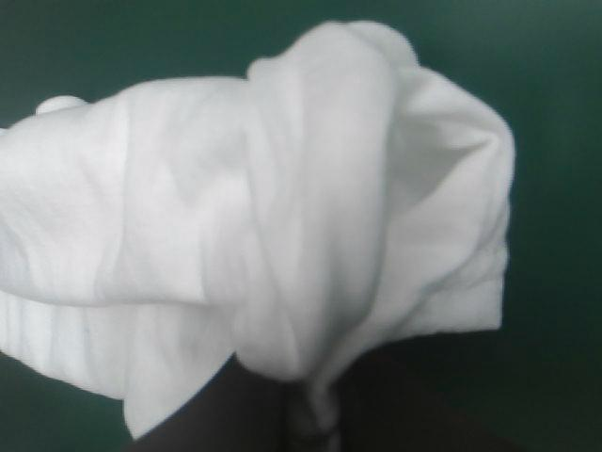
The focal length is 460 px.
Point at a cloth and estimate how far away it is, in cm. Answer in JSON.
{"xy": [283, 188], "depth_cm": 9.3}
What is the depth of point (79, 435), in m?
0.22
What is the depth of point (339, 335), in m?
0.09
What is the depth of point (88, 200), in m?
0.13
